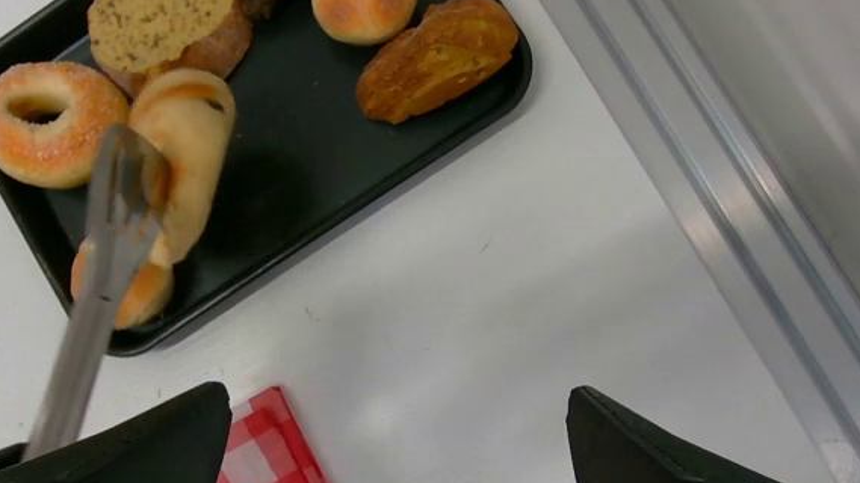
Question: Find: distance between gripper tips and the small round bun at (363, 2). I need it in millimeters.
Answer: 303 mm

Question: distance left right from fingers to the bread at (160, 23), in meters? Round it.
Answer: 0.17 m to the left

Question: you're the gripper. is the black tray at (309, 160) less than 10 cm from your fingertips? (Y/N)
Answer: N

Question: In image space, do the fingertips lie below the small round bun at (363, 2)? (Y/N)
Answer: Y

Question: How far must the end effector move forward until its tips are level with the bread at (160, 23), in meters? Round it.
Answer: 0.32 m

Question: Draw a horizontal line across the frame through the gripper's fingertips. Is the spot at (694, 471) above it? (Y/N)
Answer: N

